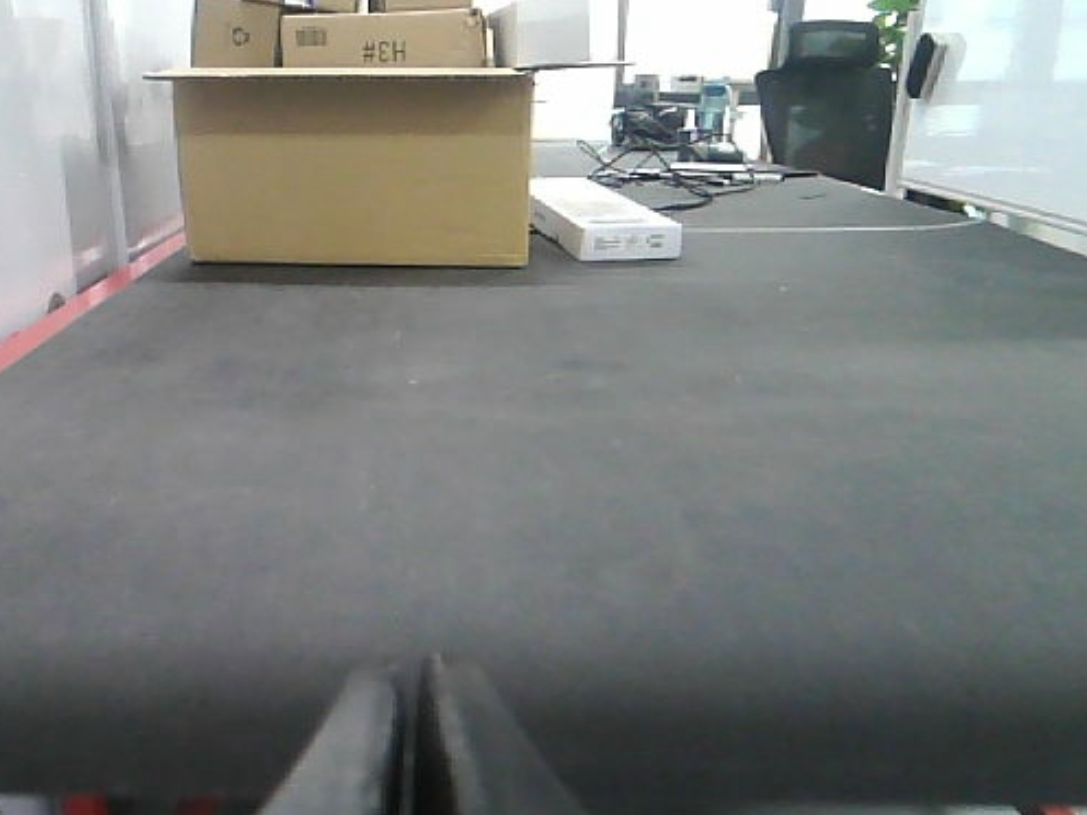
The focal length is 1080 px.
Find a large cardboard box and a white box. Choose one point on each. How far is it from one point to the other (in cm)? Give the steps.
Large cardboard box: pixel (305, 165), depth ≈ 137.5 cm
White box: pixel (588, 220), depth ≈ 149.7 cm
Offset in the image plane ≈ 38.1 cm
Depth offset = 149.7 - 137.5 = 12.2 cm
Total distance = √(offset in the image plane² + depth offset²) = √(38.1² + 12.2²) = 40.0 cm
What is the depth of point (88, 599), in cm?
56.0
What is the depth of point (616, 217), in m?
1.512
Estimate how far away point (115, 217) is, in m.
1.487
